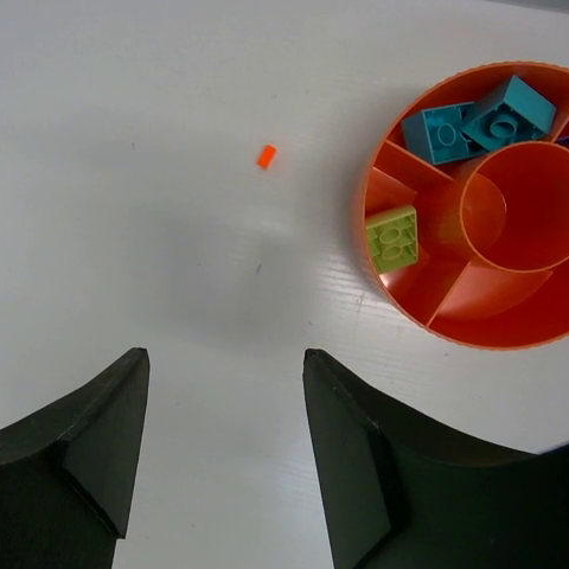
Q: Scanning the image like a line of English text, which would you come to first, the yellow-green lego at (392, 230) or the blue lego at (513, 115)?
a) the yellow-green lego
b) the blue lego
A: a)
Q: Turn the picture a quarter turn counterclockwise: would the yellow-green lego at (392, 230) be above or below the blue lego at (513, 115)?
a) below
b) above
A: a)
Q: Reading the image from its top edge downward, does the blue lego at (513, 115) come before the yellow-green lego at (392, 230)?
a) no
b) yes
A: b)
